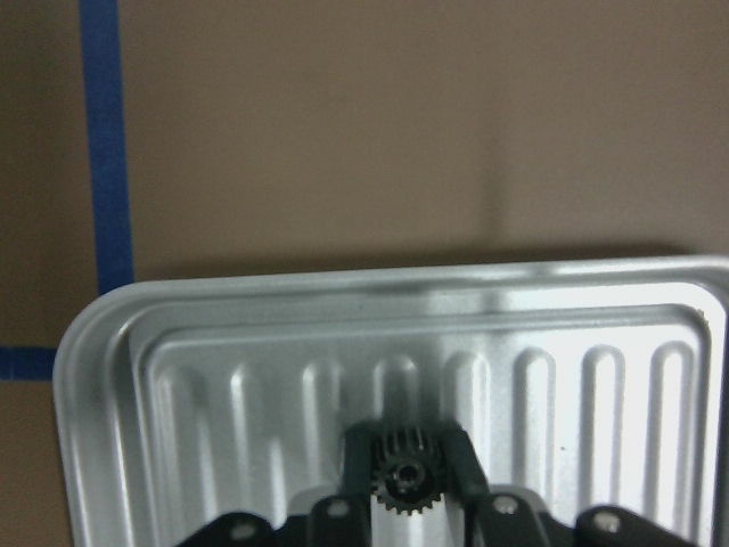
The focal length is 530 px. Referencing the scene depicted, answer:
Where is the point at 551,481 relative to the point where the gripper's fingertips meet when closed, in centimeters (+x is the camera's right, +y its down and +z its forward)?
(4.5, 0.6, 0.2)

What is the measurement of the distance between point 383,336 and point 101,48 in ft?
0.366

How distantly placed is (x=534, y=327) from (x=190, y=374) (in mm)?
101

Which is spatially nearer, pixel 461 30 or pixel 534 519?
pixel 534 519

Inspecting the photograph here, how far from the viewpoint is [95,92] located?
0.146 metres

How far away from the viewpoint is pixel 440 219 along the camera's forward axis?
0.501 ft

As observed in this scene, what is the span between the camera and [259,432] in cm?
15.7

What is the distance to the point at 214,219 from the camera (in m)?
0.150

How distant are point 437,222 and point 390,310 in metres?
0.029

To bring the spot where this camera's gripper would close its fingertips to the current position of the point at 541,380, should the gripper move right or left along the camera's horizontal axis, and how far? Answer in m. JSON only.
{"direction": "right", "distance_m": 0.040}

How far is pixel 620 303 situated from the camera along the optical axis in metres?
0.155

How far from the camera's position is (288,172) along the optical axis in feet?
0.491

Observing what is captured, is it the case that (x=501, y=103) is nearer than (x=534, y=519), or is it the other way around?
(x=534, y=519)

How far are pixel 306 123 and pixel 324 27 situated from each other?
0.026m

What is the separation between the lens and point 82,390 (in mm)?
150

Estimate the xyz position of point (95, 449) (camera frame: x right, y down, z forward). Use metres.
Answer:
(-0.078, 0.051, 0.152)

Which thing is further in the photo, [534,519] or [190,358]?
[190,358]

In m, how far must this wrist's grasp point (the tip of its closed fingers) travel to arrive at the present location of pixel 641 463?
0.073

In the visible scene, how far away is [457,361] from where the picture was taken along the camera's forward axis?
15.6 cm

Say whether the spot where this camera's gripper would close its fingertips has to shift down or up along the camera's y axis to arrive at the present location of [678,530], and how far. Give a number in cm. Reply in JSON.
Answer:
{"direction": "down", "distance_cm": 2.4}

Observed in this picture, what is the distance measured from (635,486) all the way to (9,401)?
0.191 m

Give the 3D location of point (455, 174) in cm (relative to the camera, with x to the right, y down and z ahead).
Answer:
(2.5, -2.8, 15.1)

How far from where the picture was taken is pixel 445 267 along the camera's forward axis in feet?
0.494

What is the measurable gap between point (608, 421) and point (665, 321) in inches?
1.34

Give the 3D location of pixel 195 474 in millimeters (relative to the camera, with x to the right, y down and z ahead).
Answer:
(-51, 60, 158)
